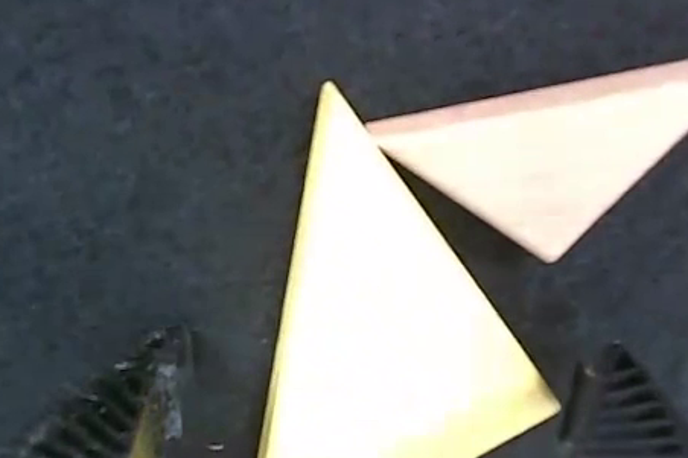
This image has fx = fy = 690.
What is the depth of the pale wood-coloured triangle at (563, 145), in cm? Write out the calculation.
Physical span ≈ 2.2 cm
Edges: (552, 85), (581, 235)
Span in pixels = √((581 − 552)² + (235 − 85)²) = 153 px
Distance = focal length × physical span ÷ span in pixels = 690 × 2.2 ÷ 153 = 9.9 cm
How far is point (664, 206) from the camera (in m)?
0.11
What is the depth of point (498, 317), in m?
0.12
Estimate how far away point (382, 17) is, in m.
0.10
